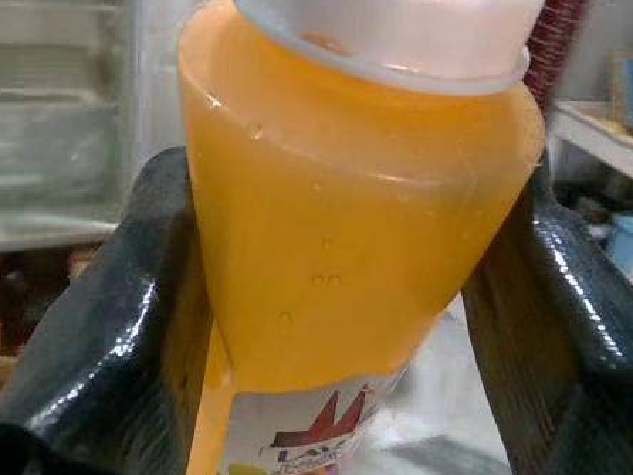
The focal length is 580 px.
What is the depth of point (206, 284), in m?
0.081
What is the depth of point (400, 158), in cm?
6.0
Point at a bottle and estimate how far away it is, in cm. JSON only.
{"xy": [364, 122], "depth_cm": 6.1}
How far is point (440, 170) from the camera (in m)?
0.061
